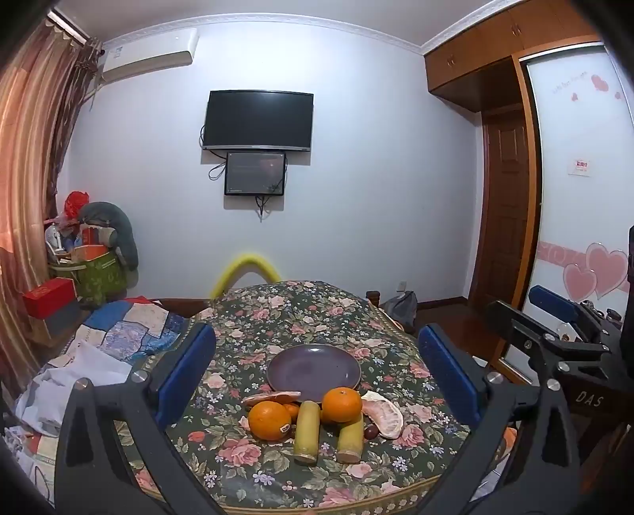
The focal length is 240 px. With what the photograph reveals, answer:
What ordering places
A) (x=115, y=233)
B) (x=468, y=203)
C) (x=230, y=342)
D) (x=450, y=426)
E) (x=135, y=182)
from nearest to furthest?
1. (x=450, y=426)
2. (x=230, y=342)
3. (x=115, y=233)
4. (x=135, y=182)
5. (x=468, y=203)

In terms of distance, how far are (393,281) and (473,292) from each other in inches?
37.41

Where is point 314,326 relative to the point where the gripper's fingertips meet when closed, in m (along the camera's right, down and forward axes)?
(-0.009, 0.187, 0.611)

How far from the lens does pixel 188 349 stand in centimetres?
8.8

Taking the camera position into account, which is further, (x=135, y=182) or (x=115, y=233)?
(x=135, y=182)

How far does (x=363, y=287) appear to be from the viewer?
1939mm

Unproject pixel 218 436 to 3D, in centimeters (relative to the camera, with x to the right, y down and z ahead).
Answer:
(-15.0, 27.3, 27.0)

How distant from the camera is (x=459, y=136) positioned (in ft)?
6.051

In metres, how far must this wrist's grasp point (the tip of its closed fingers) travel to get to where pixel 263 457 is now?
0.288

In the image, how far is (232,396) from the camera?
0.379 m

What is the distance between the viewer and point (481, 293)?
6.483 ft

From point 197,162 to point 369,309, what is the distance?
4.670ft

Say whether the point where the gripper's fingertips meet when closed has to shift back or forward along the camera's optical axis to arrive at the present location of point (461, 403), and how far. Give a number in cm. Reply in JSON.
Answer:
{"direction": "back", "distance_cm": 6.1}

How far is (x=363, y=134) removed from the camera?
1.654m

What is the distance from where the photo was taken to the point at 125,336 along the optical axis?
71.0 centimetres

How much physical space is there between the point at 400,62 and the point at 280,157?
1455 millimetres

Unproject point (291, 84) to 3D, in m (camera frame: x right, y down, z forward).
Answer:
(-0.194, -1.244, 1.446)

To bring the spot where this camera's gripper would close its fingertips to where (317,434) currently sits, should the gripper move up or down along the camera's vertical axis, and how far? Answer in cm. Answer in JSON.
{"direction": "down", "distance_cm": 23.0}

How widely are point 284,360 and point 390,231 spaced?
158.4 centimetres

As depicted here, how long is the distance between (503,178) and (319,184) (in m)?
1.681

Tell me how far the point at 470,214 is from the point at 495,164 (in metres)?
0.583

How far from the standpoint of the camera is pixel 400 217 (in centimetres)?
187.4

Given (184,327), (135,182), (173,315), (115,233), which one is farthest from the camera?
(135,182)

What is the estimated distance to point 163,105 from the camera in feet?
4.111

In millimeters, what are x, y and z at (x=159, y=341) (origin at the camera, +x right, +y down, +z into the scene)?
(-633, 344, 783)

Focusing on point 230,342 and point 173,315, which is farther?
point 173,315

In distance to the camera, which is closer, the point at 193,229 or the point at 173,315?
the point at 173,315
